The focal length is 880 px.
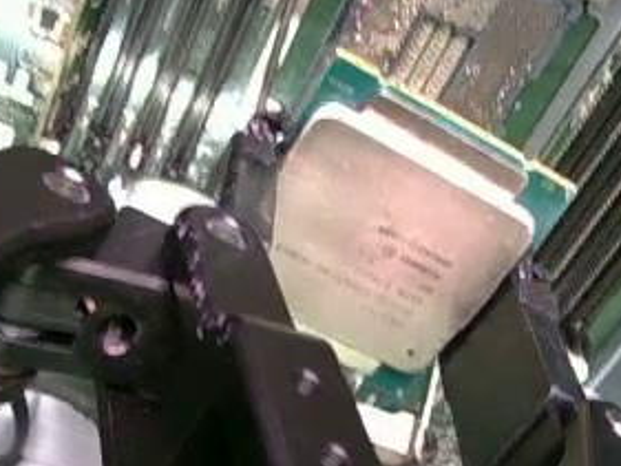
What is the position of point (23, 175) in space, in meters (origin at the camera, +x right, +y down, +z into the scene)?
(-0.034, -0.007, 0.104)

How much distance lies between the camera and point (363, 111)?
0.14 metres

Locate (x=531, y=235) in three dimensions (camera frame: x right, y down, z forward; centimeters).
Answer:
(3.7, 0.0, 14.6)

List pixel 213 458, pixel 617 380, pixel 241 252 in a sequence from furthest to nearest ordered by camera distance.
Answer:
pixel 617 380 → pixel 241 252 → pixel 213 458

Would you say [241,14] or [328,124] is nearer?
[328,124]

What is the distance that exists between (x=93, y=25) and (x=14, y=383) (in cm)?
13.1

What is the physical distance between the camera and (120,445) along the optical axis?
105 millimetres

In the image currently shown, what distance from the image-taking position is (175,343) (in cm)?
10.7

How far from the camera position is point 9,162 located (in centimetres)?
10.5

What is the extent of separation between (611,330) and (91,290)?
0.20 m

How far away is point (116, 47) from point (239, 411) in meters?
0.15

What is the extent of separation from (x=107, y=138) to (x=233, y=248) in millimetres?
122

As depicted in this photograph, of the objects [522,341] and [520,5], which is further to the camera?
[520,5]

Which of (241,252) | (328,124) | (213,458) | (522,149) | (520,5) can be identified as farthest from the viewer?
(522,149)

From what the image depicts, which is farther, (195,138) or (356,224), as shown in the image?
(195,138)

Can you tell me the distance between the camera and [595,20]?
0.21m

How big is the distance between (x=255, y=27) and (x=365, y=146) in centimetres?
8.7

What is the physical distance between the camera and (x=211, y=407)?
90mm

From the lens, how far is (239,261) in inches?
4.33

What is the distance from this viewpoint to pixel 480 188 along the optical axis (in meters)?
0.14

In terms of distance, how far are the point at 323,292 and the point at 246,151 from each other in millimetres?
28

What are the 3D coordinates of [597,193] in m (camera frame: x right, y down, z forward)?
(0.077, -0.011, 0.235)

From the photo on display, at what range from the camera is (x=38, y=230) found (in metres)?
0.10
